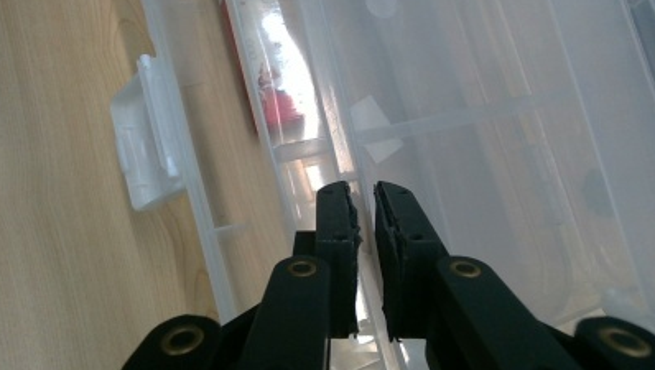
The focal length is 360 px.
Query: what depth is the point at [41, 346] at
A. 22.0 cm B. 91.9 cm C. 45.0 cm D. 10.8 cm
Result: A
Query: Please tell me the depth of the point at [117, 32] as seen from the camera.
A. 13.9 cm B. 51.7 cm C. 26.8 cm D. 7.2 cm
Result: C
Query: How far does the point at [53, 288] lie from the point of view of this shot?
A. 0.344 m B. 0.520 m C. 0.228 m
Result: C
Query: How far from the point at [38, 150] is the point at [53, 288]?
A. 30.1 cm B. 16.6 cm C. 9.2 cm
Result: C
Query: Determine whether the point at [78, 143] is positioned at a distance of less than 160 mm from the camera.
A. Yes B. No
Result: B
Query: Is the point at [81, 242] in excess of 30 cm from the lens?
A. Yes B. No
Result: B
